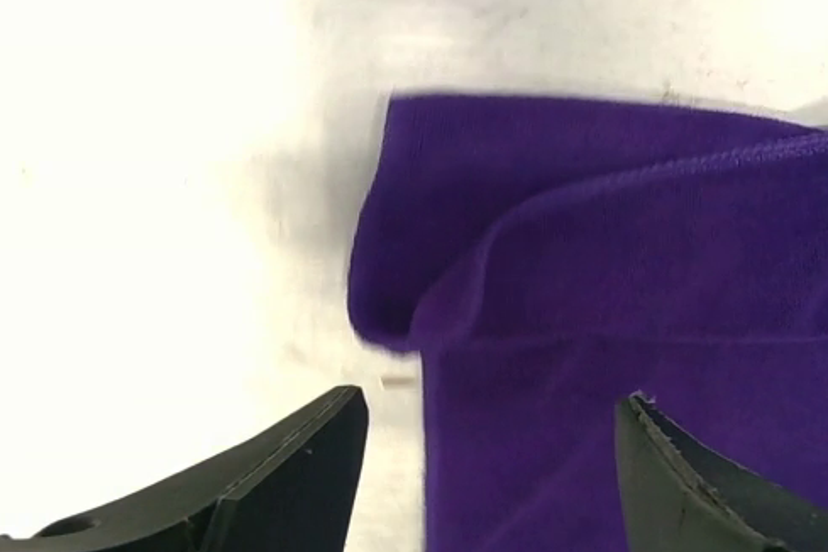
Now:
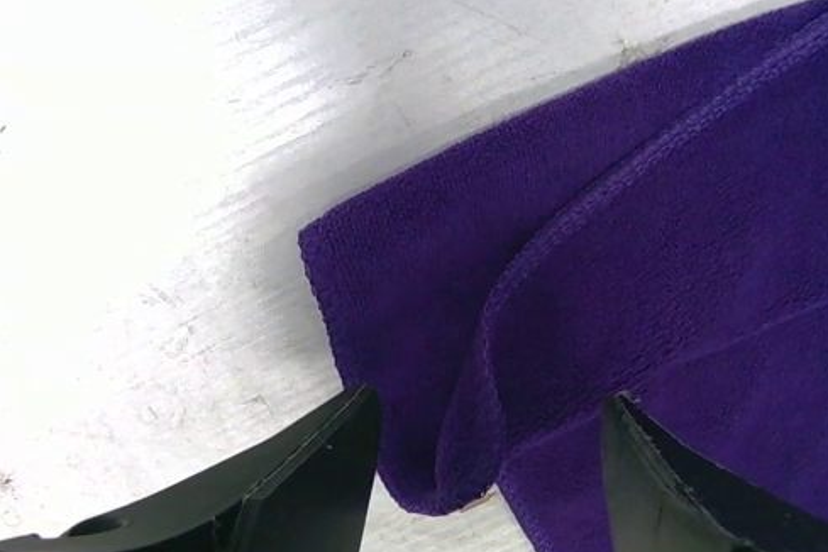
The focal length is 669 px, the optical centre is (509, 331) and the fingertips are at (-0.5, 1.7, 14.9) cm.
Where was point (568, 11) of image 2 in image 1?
[644, 45]
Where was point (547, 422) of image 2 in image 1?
[502, 332]
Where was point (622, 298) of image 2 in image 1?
[590, 264]
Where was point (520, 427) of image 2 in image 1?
[482, 328]
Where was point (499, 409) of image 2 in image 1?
[478, 304]
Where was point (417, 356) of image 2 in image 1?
[423, 237]
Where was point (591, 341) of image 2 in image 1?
[556, 285]
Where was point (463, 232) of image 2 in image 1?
[504, 158]
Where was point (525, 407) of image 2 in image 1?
[491, 313]
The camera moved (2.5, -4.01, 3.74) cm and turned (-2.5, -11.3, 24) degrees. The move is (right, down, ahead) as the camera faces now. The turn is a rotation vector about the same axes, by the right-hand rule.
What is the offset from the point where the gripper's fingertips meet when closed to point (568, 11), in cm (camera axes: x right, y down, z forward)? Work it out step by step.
Match in image 1: (644, 45)
Lens distortion: small
With the camera's turn undone = (644, 45) rotated by (2.5, 11.3, -24) degrees = (642, -63)
Shift in x = 642 − 568 = 74 px
Pixels from centre = 642 − 509 = 133 px
Depth = (focal length × move right − pixels from centre × move ahead) / shift = (669 × 2.5 − 133 × 3.74) / 74 = (1672.5 − 497.42) / 74 = 1175.08 / 74 = 15.9 cm
Right of the camera = (x − centre x) × depth / focal length = (568 − 509) × 15.9 / 669 = 1.4 cm
Down from the camera = (y − centre y) × depth / focal length = (11 − 331) × 15.9 / 669 = -7.6 cm
Offset = (right, down, depth) − fingertips = (1.4, -7.6, 15.9) − (-0.5, 1.7, 14.9) = (1.9, -9.3, 1.0) cm
Between the fingers? no
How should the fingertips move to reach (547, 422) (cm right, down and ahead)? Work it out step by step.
Match in image 1: (502, 332)
Lens distortion: small
With the camera's turn undone = (502, 332) rotated by (2.5, 11.3, -24) degrees = (626, 278)
Shift in y = 278 − 422 = -144 px
Pixels from centre = 278 − 331 = -53 px
Depth = (focal length × move down − pixels from centre × move ahead) / shift = (669 × (-4.01) − (-53) × 3.74) / (-144) = (-2682.69 − (-198.22)) / (-144) = -2484.47 / (-144) = 17.3 cm
Right of the camera = (x − centre x) × depth / focal length = (547 − 509) × 17.3 / 669 = 1.0 cm
Down from the camera = (y − centre y) × depth / focal length = (422 − 331) × 17.3 / 669 = 2.4 cm
Offset = (right, down, depth) − fingertips = (1.0, 2.4, 17.3) − (-0.5, 1.7, 14.9) = (1.5, 0.7, 2.4) cm
Between the fingers? no
